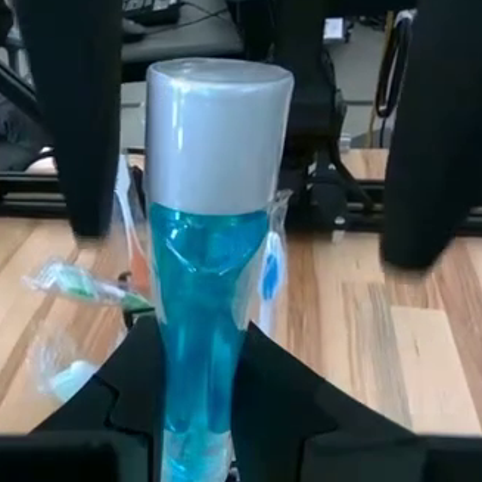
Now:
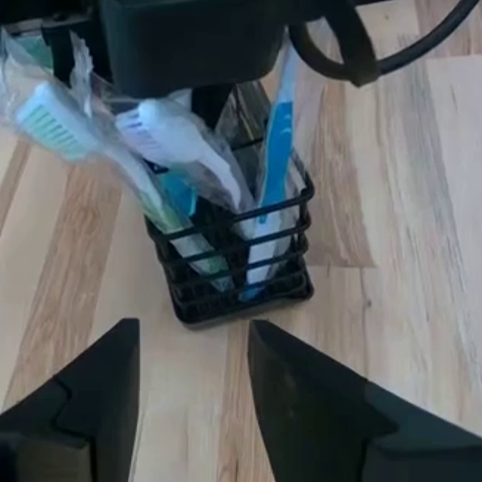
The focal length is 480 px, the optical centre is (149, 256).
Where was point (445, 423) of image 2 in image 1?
on the gripper
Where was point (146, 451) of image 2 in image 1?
out of view
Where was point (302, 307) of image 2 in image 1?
out of view
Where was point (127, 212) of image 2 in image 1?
hidden
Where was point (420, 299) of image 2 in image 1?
out of view
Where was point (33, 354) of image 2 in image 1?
out of view
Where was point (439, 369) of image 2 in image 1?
out of view
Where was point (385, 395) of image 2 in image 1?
on the gripper
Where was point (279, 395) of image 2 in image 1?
on the gripper
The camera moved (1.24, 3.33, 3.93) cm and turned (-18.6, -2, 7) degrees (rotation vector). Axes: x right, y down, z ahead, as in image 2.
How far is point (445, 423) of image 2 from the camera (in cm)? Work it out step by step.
Same point in image 1: it moves with the camera, so can't triangulate
Depth by eye ~ 6.2 cm
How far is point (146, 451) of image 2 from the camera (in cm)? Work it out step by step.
Same point in image 1: out of view, so can't triangulate
Depth by eye ~ 26.1 cm
